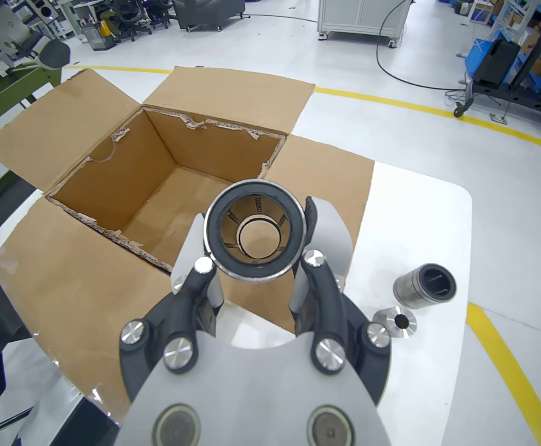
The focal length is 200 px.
depth of the small metal cylinder at (394,322)
It's 0.8 ft away.
How far away does the point at (283,36) sit from the point where this was shot?
8.6 ft or so.
How far away from the viewer does the point at (386,23) sit?
About 6.3 ft from the camera.
Where along the depth axis is the point at (253,40), counting from the camera?
It's about 8.8 ft away.
20 ft — is the point at (326,33) closer than that to the camera?
yes
Please determine how far apart the point at (242,37) and the small metal cylinder at (394,322) are.
Looks like 12.4 ft.
Which is the more distant of the point at (454,405) and the point at (242,37)?
The point at (242,37) is further away.
